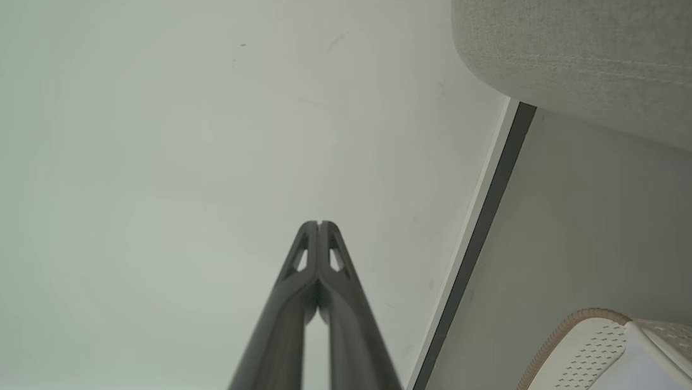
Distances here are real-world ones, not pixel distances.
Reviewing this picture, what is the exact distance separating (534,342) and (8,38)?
1149mm

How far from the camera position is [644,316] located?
0.442 m

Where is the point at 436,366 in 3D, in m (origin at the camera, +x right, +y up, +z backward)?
(0.289, -0.553, -0.981)

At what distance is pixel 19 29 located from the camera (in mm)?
482

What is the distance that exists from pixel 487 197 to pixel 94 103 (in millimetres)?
844

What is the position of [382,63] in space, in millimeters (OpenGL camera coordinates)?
(65, 246, -595)

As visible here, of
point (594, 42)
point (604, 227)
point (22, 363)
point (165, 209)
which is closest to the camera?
point (594, 42)

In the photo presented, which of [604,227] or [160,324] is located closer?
[604,227]

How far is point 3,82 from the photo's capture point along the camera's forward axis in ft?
1.665

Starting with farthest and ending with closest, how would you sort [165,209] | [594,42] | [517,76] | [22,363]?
[22,363], [165,209], [517,76], [594,42]

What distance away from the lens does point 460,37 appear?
1.145 ft

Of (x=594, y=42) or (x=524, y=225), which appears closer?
(x=594, y=42)

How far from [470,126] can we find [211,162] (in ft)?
1.789

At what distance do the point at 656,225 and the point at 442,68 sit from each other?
0.418 meters

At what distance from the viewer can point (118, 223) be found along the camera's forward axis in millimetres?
648

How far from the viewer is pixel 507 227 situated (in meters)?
0.747

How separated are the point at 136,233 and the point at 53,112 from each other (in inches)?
11.37

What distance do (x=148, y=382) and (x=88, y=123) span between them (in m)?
0.777

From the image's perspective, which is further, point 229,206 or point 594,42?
point 229,206

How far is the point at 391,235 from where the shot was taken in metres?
0.750

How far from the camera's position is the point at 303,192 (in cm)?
67.8

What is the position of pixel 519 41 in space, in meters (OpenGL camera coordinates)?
(0.137, 0.122, -0.257)

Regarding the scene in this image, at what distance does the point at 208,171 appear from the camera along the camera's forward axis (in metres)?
0.632
